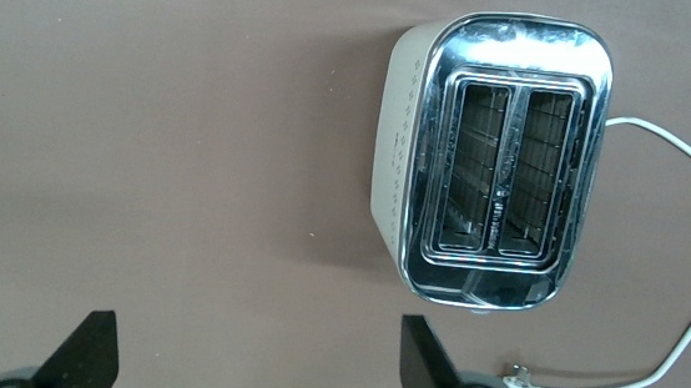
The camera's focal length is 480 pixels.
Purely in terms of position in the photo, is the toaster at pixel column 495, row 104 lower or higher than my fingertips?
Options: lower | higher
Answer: higher
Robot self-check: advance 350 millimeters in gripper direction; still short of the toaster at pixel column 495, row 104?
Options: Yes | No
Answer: No
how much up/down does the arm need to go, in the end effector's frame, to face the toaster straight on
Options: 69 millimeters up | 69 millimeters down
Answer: 69 millimeters up
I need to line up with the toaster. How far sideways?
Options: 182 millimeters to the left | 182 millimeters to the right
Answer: 182 millimeters to the right
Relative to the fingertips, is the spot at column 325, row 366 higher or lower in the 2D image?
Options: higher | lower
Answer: lower
